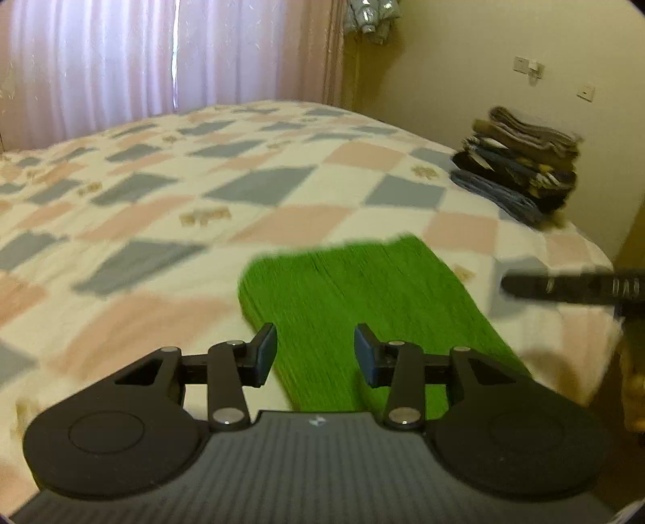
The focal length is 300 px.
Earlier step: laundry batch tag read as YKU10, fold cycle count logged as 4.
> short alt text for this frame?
Gripper facing a green cloth on a bed
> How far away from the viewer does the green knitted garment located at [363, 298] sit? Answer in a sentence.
The camera sees the green knitted garment located at [363, 298] at a depth of 25.0 cm.
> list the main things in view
bed, bedspread, green cloth, folded clothes stack, curtains, wall, grippers
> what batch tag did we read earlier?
The laundry batch tag was YKU10.
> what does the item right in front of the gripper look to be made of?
fuzzy knit or woven fabric
